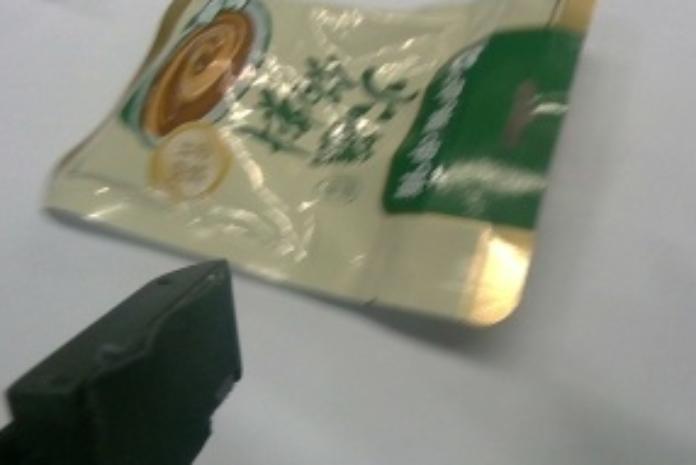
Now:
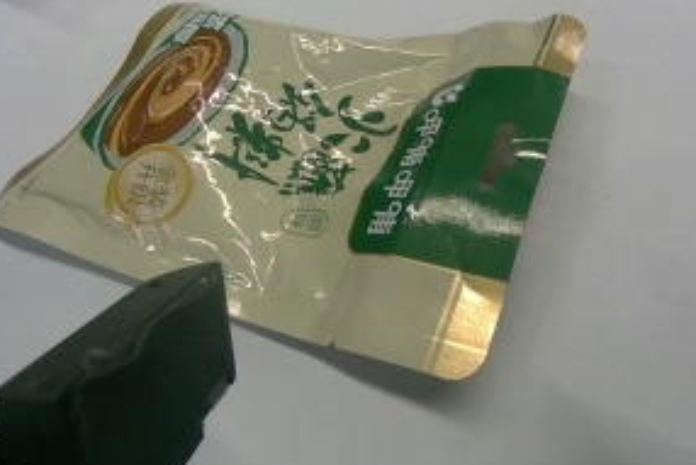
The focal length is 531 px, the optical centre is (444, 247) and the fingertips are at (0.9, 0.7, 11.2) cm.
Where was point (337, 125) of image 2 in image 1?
[363, 95]
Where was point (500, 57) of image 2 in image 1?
[515, 18]
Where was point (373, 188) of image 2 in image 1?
[401, 153]
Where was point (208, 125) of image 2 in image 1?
[239, 101]
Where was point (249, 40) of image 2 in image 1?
[271, 16]
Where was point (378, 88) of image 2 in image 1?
[398, 57]
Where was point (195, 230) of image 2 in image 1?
[237, 201]
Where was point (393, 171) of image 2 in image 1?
[418, 135]
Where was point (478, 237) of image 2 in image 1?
[503, 191]
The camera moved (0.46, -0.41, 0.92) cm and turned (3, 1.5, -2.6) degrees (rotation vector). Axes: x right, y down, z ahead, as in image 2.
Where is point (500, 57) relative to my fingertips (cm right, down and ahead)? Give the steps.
Match in image 1: (515, 18)
Lens distortion: small, but the point shifts too little to triangulate reliably
Depth by eye ≈ 16.9 cm
Right of the camera = (x - centre x) * depth / focal length = (500 - 444) * 16.9 / 531 = 1.8 cm
Down from the camera = (y - centre y) * depth / focal length = (57 - 247) * 16.9 / 531 = -6.0 cm
Offset = (right, down, depth) - fingertips = (1.8, -6.0, 16.9) - (0.9, 0.7, 11.2) = (0.9, -6.7, 5.7) cm
If I closed now, would that point be between the fingertips? no
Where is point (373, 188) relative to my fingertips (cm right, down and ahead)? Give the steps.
Match in image 1: (401, 153)
Lens distortion: small
Without the rotation = (401, 153) rotated by (-3, -1.5, 2.6) degrees = (391, 179)
Parallax in x = 391 - 373 = 18 px
Pixels from centre = 391 - 444 = -53 px
Depth = (focal length * move right - pixels from centre * move ahead) / parallax = (531 * 0.46 - (-53) * 0.92) / 18 = (244.26 - (-48.76)) / 18 = 293.02 / 18 = 16.3 cm
Right of the camera = (x - centre x) * depth / focal length = (373 - 444) * 16.3 / 531 = -2.2 cm
Down from the camera = (y - centre y) * depth / focal length = (188 - 247) * 16.3 / 531 = -1.8 cm
Offset = (right, down, depth) - fingertips = (-2.2, -1.8, 16.3) - (0.9, 0.7, 11.2) = (-3.1, -2.5, 5.1) cm
If I closed now, would that point be between the fingertips? no
